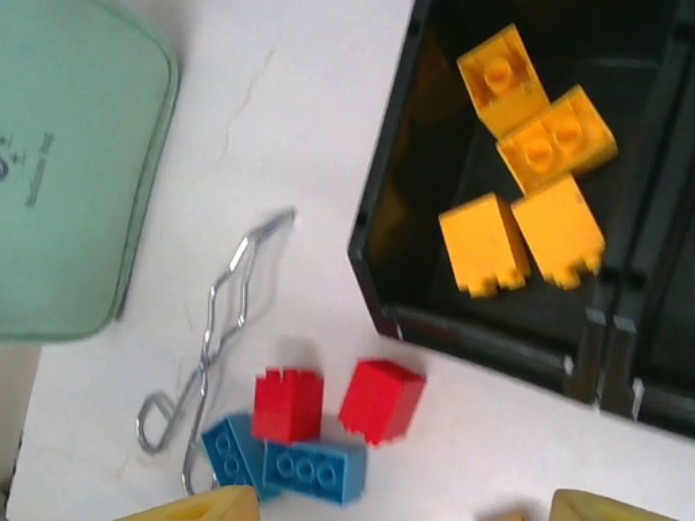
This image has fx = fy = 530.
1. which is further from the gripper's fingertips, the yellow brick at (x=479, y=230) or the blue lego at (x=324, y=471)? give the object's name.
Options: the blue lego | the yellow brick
the blue lego
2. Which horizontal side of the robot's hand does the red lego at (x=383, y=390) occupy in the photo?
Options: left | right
left
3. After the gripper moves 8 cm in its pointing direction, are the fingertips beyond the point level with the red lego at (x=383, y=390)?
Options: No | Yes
No
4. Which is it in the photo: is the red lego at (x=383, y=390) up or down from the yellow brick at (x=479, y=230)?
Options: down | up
down
